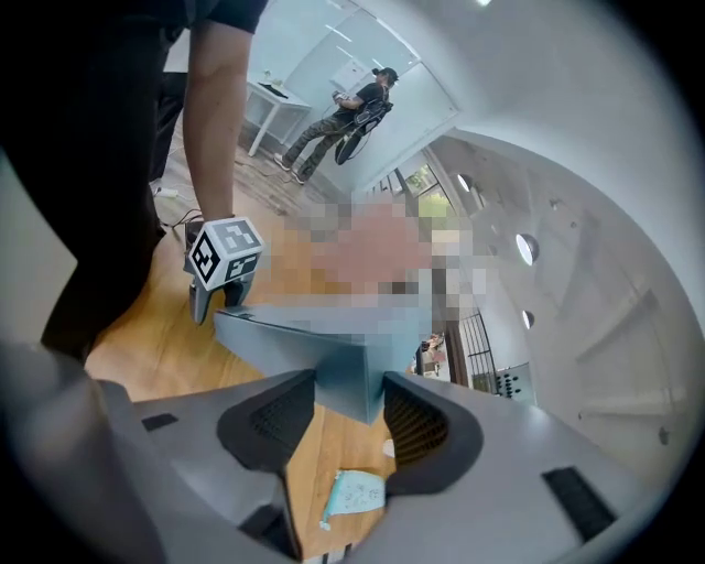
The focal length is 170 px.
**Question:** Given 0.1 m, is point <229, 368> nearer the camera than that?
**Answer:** no

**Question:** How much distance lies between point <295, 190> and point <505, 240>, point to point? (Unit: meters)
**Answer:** 6.47 m

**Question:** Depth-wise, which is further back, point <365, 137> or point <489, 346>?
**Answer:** point <489, 346>

